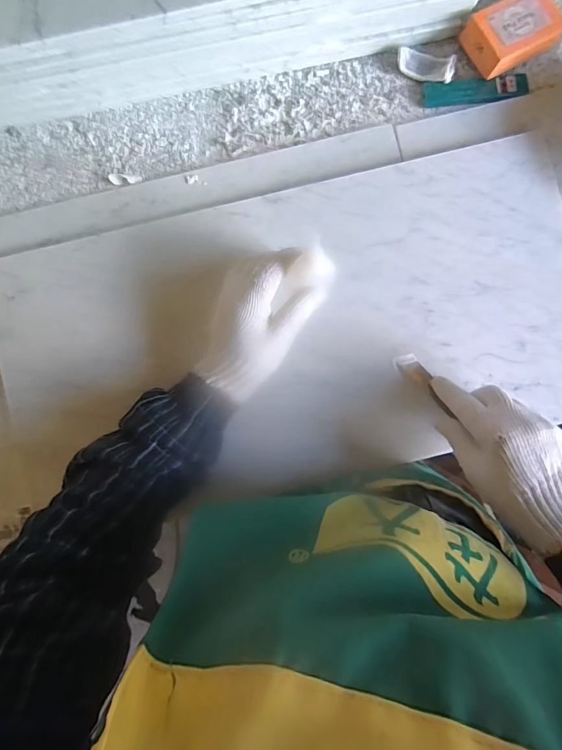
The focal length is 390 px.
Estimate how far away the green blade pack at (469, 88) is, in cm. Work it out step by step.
Edge pixels: (421, 98), (529, 85)
True size: about 11.9 cm
Apparent size = sqrt((529 - 421)^2 + (98 - 85)^2) = 109 px
Depth = focal length * true size / apparent size = 390 * 11.9 / 109 = 42.6 cm
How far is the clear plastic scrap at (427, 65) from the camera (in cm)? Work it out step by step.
Edge pixels: (397, 62), (455, 71)
True size: about 6.5 cm
Apparent size = sqrt((455 - 397)^2 + (71 - 62)^2) = 59 px
Depth = focal length * true size / apparent size = 390 * 6.5 / 59 = 43.0 cm
